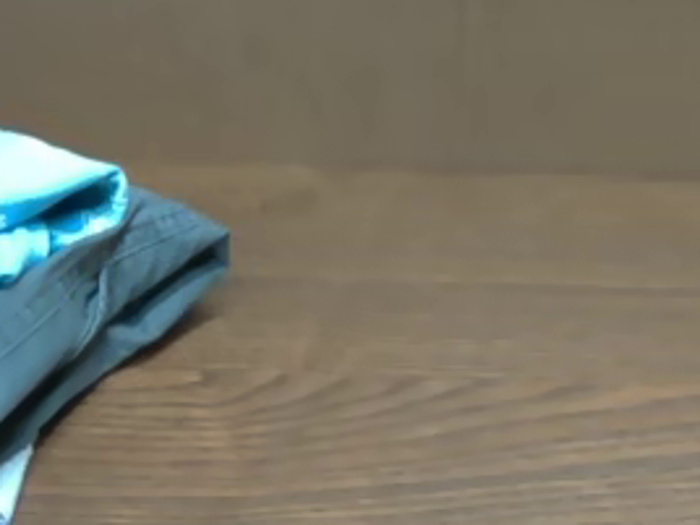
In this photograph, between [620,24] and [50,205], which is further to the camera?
[620,24]

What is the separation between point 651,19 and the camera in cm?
54.4

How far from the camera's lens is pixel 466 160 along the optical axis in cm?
60.9

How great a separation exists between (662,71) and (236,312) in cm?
33.1

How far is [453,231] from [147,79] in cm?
23.6

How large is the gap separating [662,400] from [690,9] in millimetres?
289

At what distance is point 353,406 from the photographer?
384 millimetres

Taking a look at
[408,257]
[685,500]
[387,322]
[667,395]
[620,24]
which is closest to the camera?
[685,500]

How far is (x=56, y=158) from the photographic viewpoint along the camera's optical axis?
392 millimetres

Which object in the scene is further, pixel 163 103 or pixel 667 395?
pixel 163 103

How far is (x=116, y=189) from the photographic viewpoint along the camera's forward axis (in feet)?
1.268

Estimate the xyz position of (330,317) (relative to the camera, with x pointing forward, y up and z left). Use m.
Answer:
(0.450, -0.029, 0.009)

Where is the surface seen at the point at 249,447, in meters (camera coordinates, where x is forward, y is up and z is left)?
(0.362, -0.078, 0.041)

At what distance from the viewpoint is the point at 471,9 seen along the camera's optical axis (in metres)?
0.552

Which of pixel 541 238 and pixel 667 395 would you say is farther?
pixel 541 238

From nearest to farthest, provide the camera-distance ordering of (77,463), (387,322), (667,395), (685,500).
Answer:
(685,500)
(77,463)
(667,395)
(387,322)

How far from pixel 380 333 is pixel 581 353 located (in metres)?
0.102

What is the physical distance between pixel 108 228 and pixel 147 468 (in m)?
0.106

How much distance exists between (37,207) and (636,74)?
395 mm

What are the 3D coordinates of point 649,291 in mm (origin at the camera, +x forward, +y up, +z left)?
(467, -16, -170)

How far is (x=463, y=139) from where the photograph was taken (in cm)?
60.1

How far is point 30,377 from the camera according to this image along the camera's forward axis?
13.28 inches

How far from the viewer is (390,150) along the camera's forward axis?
60.9cm
